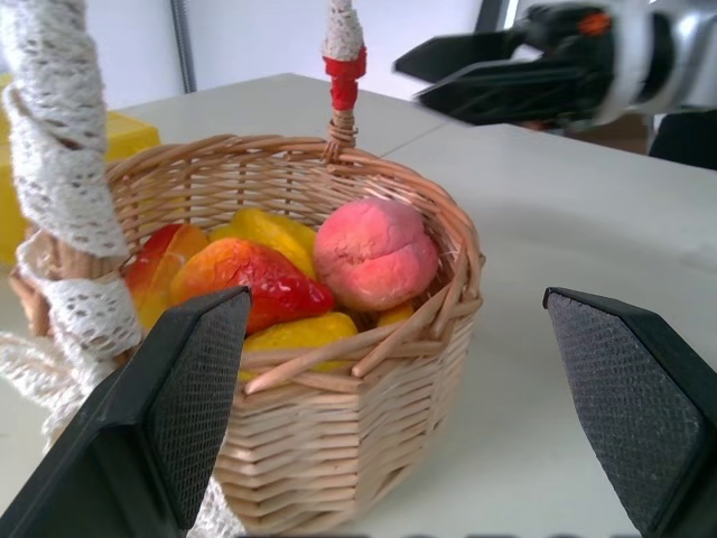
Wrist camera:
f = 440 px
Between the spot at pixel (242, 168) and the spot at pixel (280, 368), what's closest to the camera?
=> The spot at pixel (280, 368).
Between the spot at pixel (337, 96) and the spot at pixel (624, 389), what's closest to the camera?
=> The spot at pixel (624, 389).
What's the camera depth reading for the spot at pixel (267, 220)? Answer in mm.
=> 264 millimeters.
